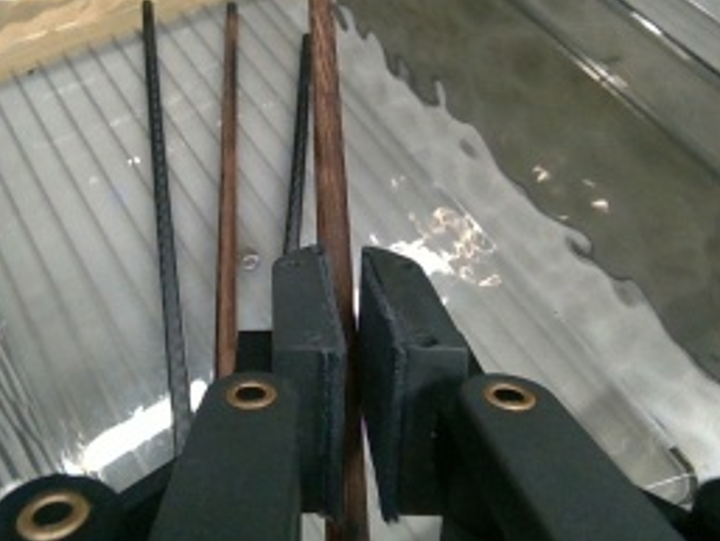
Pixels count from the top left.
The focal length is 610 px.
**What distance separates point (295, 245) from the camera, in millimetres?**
Depth: 195 mm.

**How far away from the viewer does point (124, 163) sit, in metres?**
Maybe 0.202 m.

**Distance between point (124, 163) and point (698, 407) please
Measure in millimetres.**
200 mm or so.

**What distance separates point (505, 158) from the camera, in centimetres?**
Depth: 19.2 cm.

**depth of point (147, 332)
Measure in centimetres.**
About 17.6 cm from the camera.

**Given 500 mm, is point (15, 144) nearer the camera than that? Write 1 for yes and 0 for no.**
1

